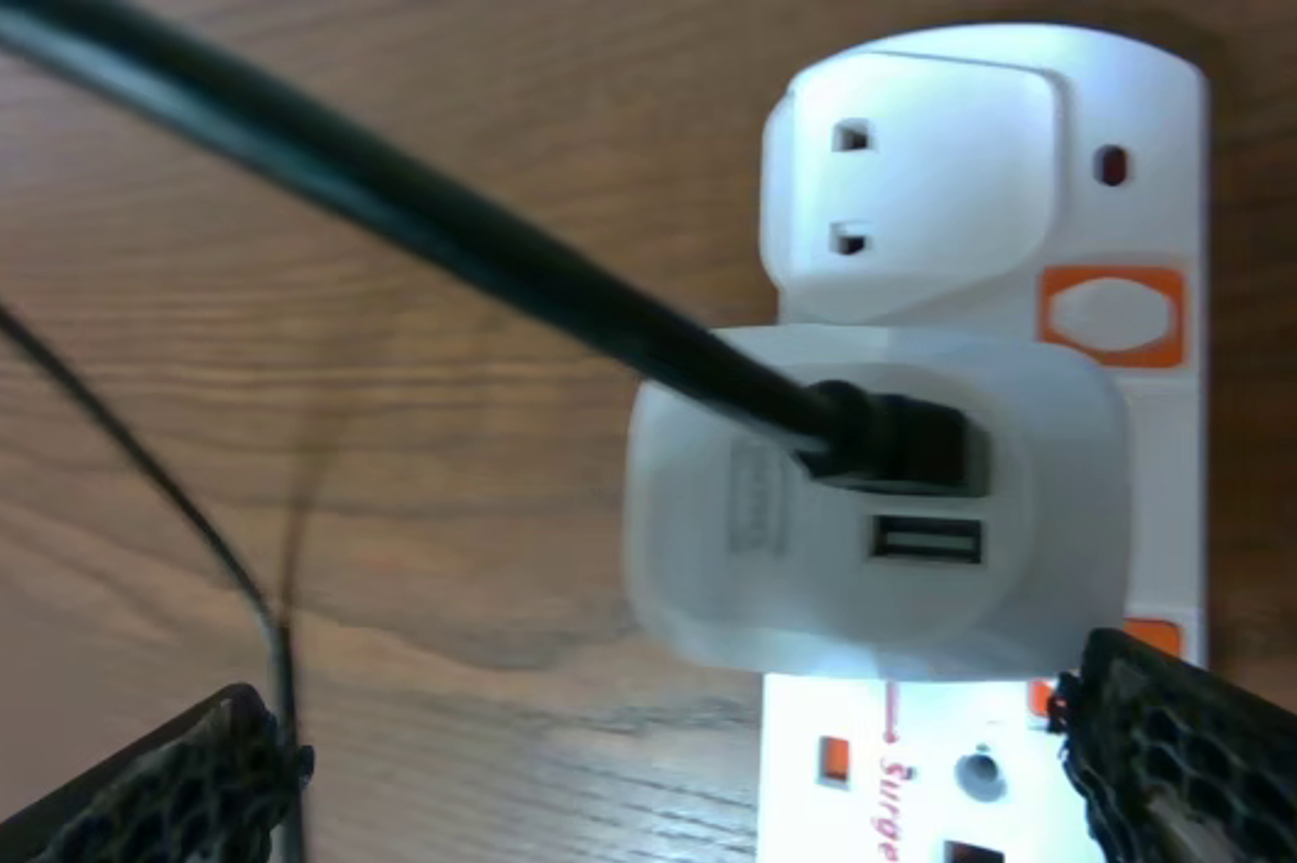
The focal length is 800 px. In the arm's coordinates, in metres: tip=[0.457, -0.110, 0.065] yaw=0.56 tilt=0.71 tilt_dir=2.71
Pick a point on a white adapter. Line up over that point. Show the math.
White adapter: pixel (802, 577)
Going straight down, the gripper lands at: (769, 675)
Error right in the picture ≈ 0.016 m
Error up in the picture ≈ 0.017 m
Picture right, in the arm's axes = (cos(yaw), sin(yaw)) = (cos(0.56), sin(0.56)) = (0.847, 0.531)
Picture up, in the arm's axes = (-sin(yaw), cos(yaw)) = (-0.531, 0.847)
Move = error right × picture right + error up × picture up = 0.016 × (0.847, 0.531) + 0.017 × (-0.531, 0.847) = (0.005, 0.023) m
Goal = tip + move = (0.457, -0.110) + (0.005, 0.023) = (0.462, -0.087) m
Distance to move = √(0.005² + 0.023²) = 0.024 m
Lined up already (within 0.02 m)? 0.024 ≥ 0.02, so no
